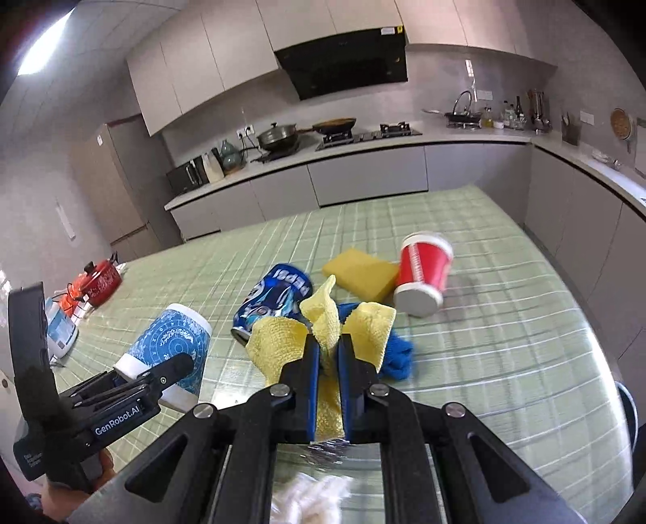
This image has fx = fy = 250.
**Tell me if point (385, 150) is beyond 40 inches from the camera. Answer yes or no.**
Yes

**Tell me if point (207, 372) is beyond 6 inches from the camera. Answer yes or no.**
Yes

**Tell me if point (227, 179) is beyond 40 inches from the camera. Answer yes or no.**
Yes

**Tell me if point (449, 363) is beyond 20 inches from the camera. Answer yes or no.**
No

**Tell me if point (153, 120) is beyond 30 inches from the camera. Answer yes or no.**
Yes

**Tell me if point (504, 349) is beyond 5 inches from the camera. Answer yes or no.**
Yes

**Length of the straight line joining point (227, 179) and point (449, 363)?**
About 75.0 inches

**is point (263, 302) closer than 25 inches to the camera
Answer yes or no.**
Yes

